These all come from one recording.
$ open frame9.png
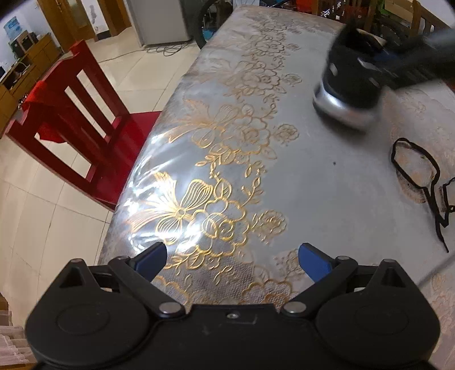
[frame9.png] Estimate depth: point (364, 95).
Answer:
The camera is 0.183 metres from point (364, 95).
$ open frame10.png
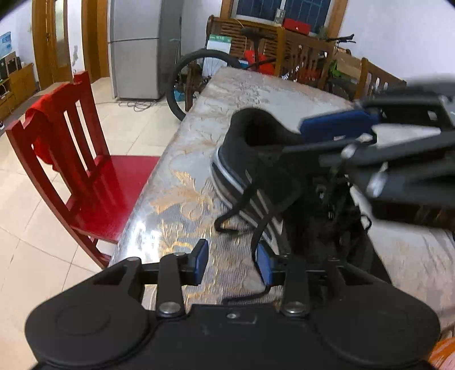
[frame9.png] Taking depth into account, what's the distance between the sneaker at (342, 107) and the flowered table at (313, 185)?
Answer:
Around 0.099 metres.
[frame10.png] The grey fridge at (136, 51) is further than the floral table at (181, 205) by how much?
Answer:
The grey fridge at (136, 51) sits 1.218 metres further back.
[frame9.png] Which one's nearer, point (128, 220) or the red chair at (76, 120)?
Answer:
The closer one is point (128, 220).
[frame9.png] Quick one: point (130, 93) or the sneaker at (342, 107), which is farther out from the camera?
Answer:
Point (130, 93), by depth.
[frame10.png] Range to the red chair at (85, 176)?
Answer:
Somewhere near 0.629 metres.
